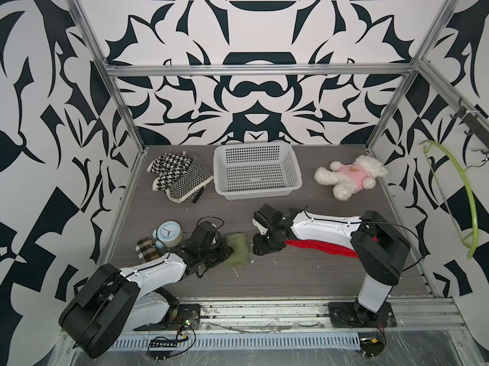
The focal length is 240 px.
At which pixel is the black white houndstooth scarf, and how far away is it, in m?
(181, 175), 0.967 m
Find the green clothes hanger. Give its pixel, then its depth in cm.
(464, 240), 68.6 cm
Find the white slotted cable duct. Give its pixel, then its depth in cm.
(140, 342), 71.4 cm
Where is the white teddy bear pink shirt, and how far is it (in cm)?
(347, 179), 100.6 cm
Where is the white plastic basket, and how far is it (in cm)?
(242, 170), 112.0 cm
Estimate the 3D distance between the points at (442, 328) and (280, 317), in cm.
49.2
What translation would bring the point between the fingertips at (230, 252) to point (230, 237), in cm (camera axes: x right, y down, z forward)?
0.0, -6.1, -1.9
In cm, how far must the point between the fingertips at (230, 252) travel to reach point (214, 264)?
10.0
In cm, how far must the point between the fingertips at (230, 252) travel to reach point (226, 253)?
11.1
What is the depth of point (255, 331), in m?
0.729
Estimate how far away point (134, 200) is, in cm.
103.1
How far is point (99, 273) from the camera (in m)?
0.456
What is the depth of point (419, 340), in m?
0.719
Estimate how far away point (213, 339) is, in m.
0.719
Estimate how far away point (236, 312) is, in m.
0.769
